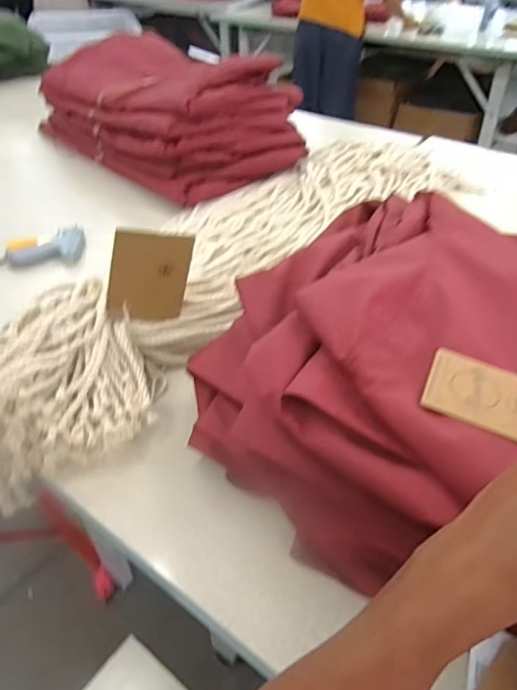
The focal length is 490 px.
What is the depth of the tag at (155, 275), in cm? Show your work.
Edges: (155, 232), (144, 321)
Physical size ≈ 9.9 cm
Size in pixels = √((155 - 144)² + (321 - 232)²) = 90 px
Distance from the camera = focal length · physical size / size in pixels = 490 · 9.9 / 90 = 53.9 cm
